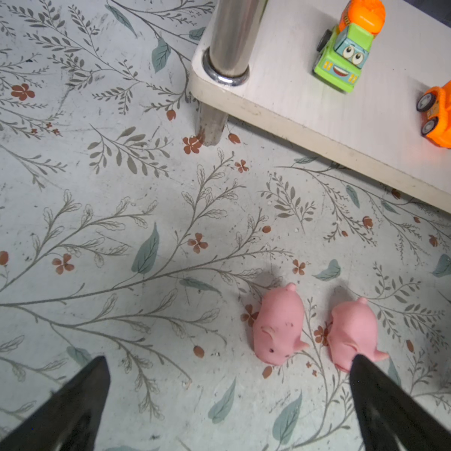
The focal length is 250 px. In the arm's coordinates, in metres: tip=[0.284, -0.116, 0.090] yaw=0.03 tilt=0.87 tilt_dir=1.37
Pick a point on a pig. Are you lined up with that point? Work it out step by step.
Pig: pixel (277, 324)
Spot straight below the gripper: (195, 355)
Offset right in the image ≈ 0.049 m
Offset up in the image ≈ 0.017 m
Image right, in the arm's axes = (cos(yaw), sin(yaw)) = (cos(0.03), sin(0.03)) = (1.000, 0.030)
Image up, in the arm's axes = (-sin(yaw), cos(yaw)) = (-0.030, 1.000)
Move = offset right * image right + offset up * image up = 0.049 * (1.000, 0.030) + 0.017 * (-0.030, 1.000) = (0.048, 0.018) m
Goal = tip + move = (0.284, -0.116) + (0.048, 0.018) = (0.332, -0.098) m
Length of the move = sqrt(0.048^2 + 0.018^2) = 0.051 m
Lined up (within 0.02 m)? 0.051 >= 0.02, so no
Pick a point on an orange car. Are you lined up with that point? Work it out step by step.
Orange car: pixel (448, 105)
Spot straight below the gripper: (195, 355)
Offset right in the image ≈ 0.162 m
Offset up in the image ≈ 0.152 m
Image right, in the arm's axes = (cos(yaw), sin(yaw)) = (cos(0.03), sin(0.03)) = (1.000, 0.030)
Image up, in the arm's axes = (-sin(yaw), cos(yaw)) = (-0.030, 1.000)
Move = offset right * image right + offset up * image up = 0.162 * (1.000, 0.030) + 0.152 * (-0.030, 1.000) = (0.157, 0.157) m
Goal = tip + move = (0.284, -0.116) + (0.157, 0.157) = (0.441, 0.041) m
Length of the move = sqrt(0.157^2 + 0.157^2) = 0.222 m
Lined up (within 0.02 m)? 0.222 >= 0.02, so no
